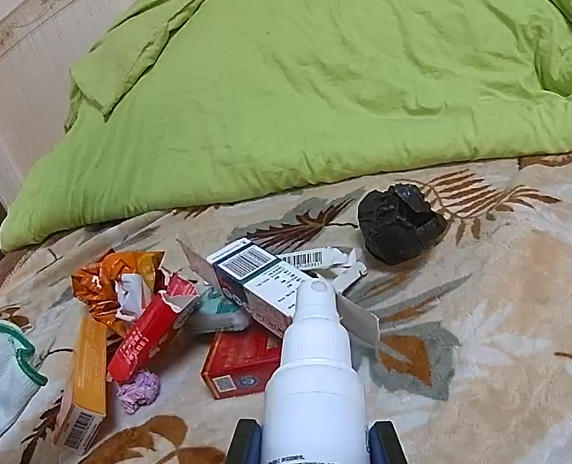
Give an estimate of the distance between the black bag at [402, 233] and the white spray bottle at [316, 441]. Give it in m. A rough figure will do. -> Approximately 0.23 m.
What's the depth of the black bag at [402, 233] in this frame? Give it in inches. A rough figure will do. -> Around 12 in.
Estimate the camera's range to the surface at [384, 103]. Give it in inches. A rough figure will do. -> Roughly 21 in.
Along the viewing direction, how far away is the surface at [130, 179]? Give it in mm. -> Somewhere near 610 mm.
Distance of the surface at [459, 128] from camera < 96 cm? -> Yes
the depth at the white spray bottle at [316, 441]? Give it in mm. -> Roughly 95 mm from the viewpoint.
